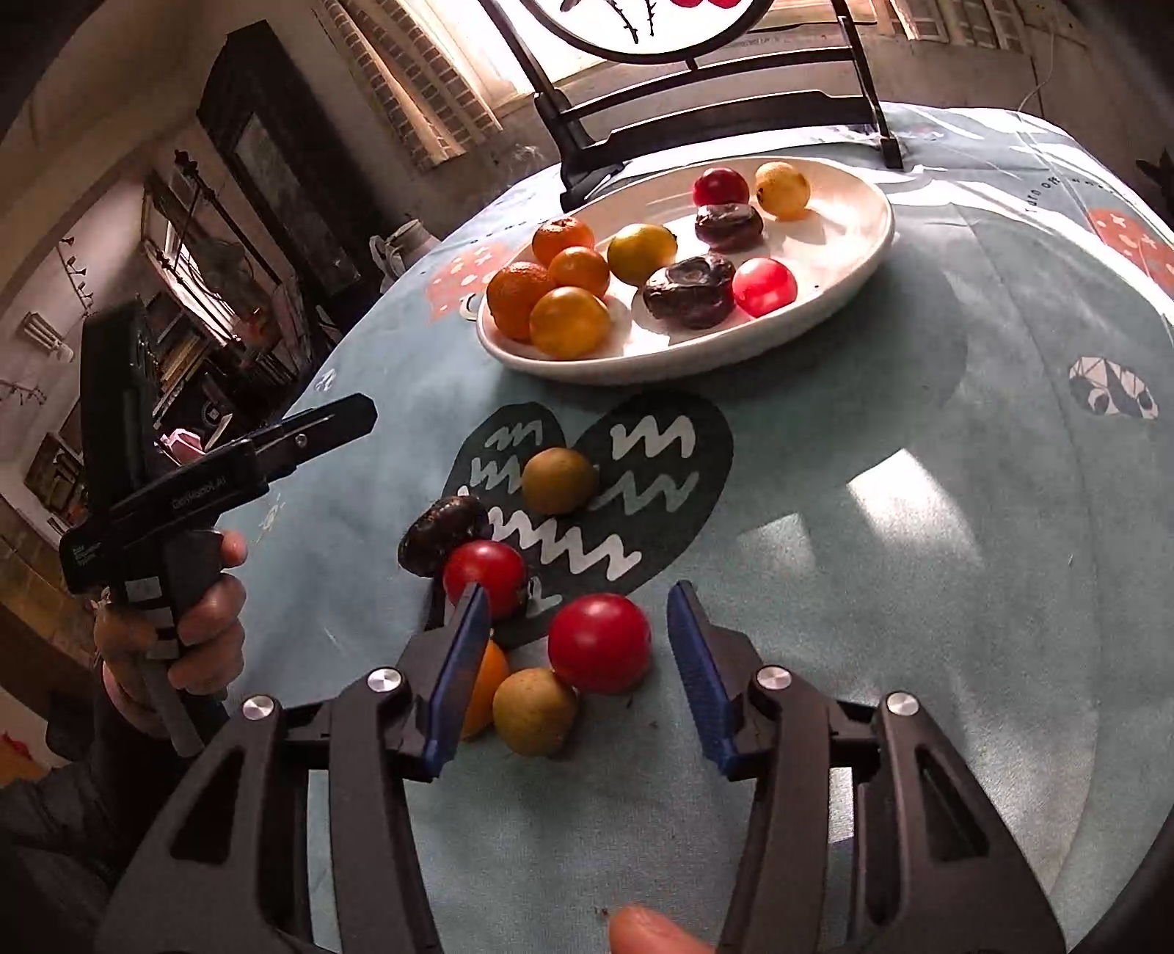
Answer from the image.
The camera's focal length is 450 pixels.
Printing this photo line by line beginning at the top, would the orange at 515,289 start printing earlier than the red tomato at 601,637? yes
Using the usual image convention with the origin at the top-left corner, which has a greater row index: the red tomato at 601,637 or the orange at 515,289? the red tomato
